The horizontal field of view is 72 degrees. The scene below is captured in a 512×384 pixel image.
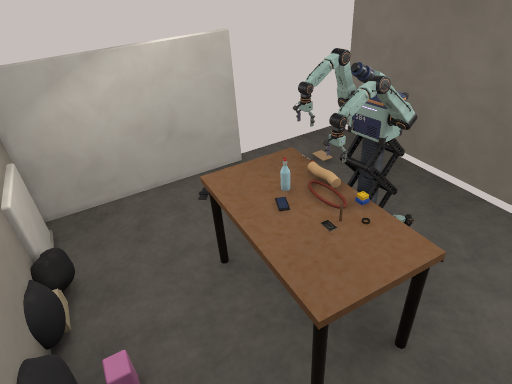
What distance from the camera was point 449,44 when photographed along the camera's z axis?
127.97 inches

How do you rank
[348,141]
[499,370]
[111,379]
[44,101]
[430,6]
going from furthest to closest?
[348,141], [430,6], [44,101], [499,370], [111,379]

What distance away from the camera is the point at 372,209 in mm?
2024

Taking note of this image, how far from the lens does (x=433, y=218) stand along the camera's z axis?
3.140 metres

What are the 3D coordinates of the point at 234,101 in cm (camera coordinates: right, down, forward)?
(-23.4, -98.5, 383.8)

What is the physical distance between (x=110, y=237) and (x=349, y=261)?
91.99 inches

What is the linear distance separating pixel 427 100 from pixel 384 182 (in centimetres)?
170.6

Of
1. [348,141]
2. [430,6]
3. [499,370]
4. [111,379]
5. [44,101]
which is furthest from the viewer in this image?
[348,141]

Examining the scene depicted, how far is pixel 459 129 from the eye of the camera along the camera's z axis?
3.432m

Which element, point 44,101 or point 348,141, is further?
point 348,141

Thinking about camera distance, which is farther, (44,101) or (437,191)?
(437,191)

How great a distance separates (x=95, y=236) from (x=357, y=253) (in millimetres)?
2484

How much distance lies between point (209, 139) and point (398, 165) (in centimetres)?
211.8

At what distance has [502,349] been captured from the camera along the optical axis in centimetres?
211.5

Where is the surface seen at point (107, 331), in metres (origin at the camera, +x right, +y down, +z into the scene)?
(-1.010, 0.949, 2.399)

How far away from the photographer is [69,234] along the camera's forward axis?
3.292m

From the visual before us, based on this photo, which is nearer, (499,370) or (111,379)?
(111,379)

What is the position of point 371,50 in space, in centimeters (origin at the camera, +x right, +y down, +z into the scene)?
(133.9, -164.0, 408.7)

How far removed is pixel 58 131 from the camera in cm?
314.4

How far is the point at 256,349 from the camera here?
7.282ft

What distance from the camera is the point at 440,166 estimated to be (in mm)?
3759

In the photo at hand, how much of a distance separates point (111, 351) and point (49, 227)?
66.63 inches

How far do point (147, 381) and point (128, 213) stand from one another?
1.790 metres
